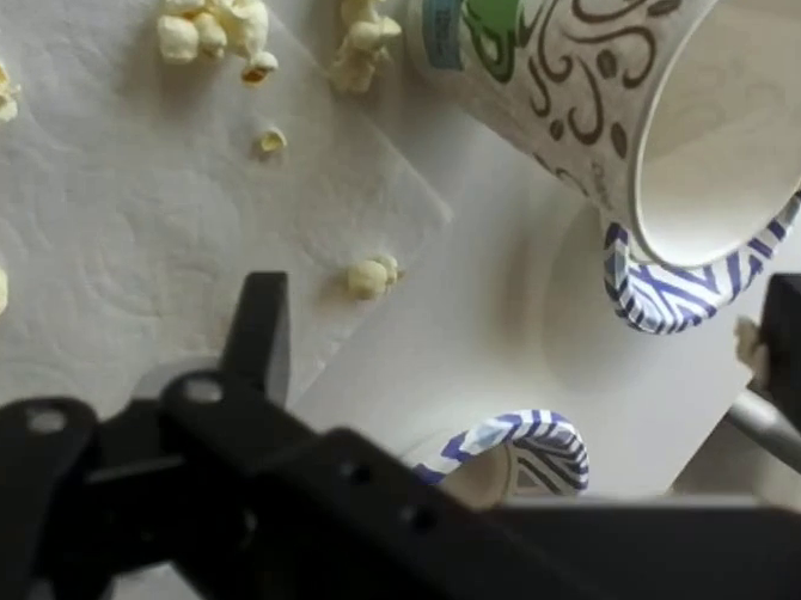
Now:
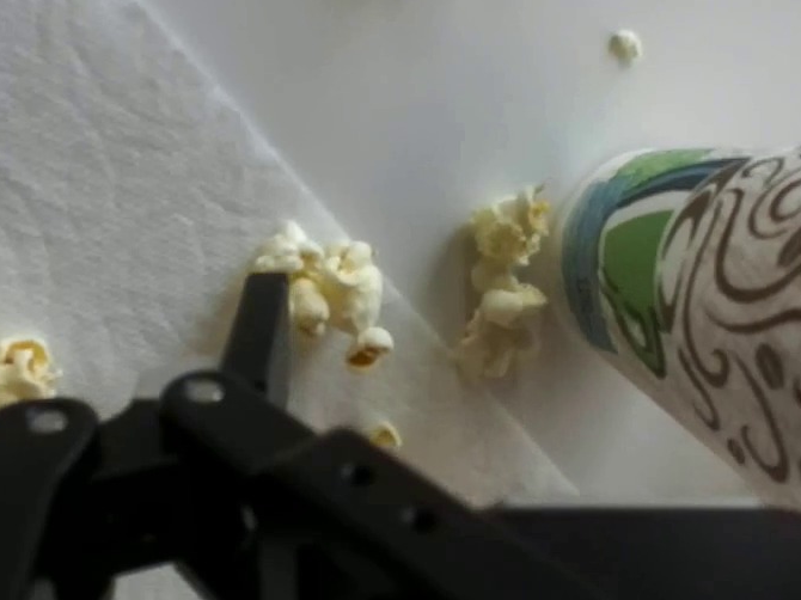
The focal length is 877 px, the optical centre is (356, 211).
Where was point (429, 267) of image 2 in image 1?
[306, 2]
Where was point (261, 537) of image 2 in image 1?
on the gripper
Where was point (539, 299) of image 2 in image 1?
[395, 29]
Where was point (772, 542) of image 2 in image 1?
on the gripper
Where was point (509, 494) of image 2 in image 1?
[372, 182]
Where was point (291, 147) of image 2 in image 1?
out of view
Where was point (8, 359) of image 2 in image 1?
out of view
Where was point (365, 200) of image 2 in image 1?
out of view
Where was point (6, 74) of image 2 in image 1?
out of view
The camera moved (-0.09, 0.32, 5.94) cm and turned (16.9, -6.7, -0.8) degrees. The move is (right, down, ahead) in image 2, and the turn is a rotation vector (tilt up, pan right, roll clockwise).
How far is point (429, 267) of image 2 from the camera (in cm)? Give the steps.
Match in image 1: (306, 2)
Lens distortion: small
Corrected for the turn = (306, 2) rotated by (-16.9, 6.7, 0.8) degrees = (410, 265)
Disparity in x = 410 − 429 = -19 px
Pixels from centre = 410 − 356 = 54 px
Depth = (focal length × move right − pixels from centre × move ahead) ÷ disparity = (877 × (-0.09) − 54 × 5.94) ÷ (-19) = (-78.93 − 320.76) ÷ (-19) = -399.69 ÷ (-19) = 21.0 cm
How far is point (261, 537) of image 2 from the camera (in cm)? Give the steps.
Match in image 1: it moves with the camera, so can't triangulate
Depth ≈ 9.6 cm
